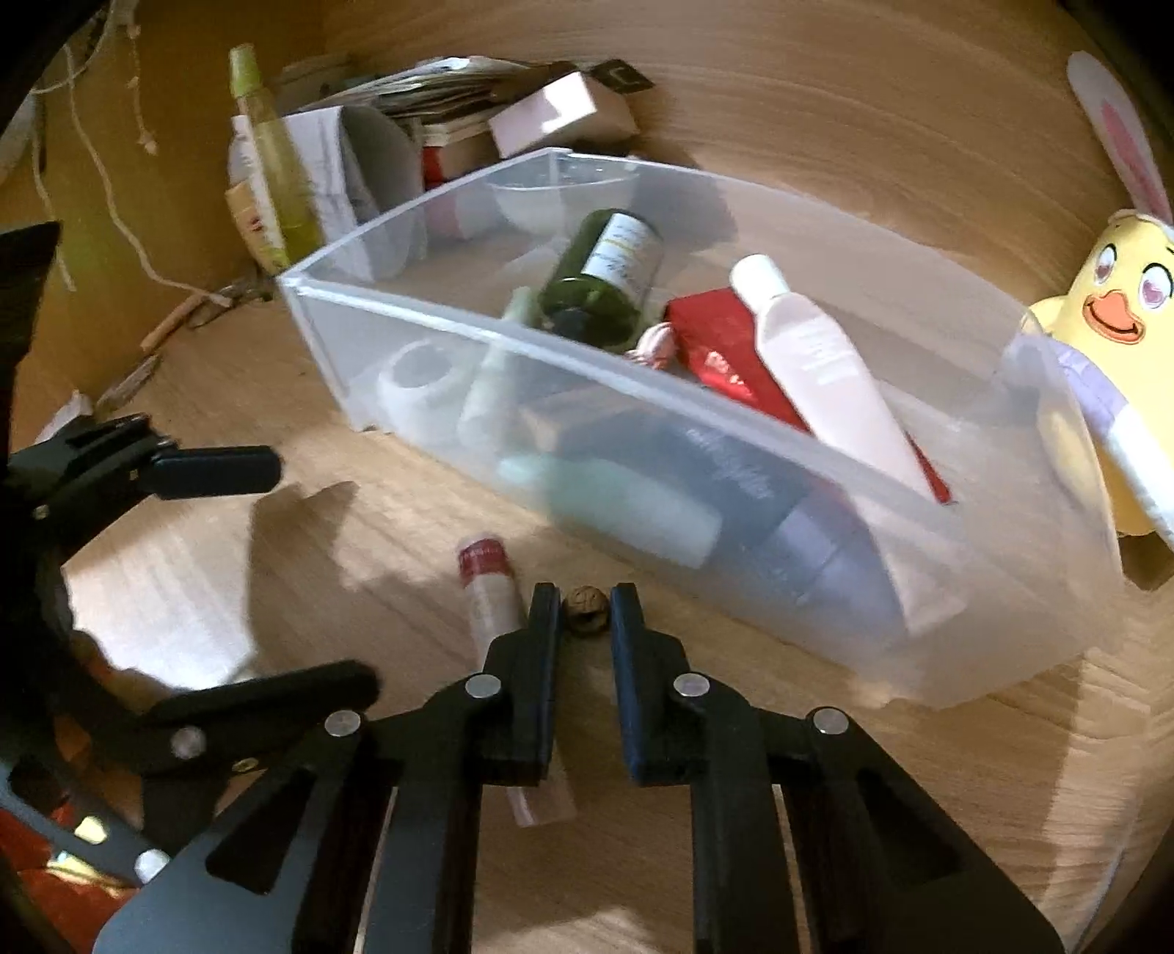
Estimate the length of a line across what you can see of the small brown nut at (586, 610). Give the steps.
Actual size ≈ 1.5 cm
Endpoints: (586, 585), (586, 636)
Size in the image = 636 - 585 = 51 px
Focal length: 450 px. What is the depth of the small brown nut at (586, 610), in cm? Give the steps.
Distance from the camera = focal length × actual size / size in the image = 450 × 1.5 / 51 = 13.2 cm
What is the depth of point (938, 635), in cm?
7.5
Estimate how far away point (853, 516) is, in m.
0.068
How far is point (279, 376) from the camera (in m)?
0.212
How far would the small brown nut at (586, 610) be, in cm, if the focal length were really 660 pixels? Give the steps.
Distance from the camera = focal length × actual size / size in the image = 660 × 1.5 / 51 = 19.4 cm
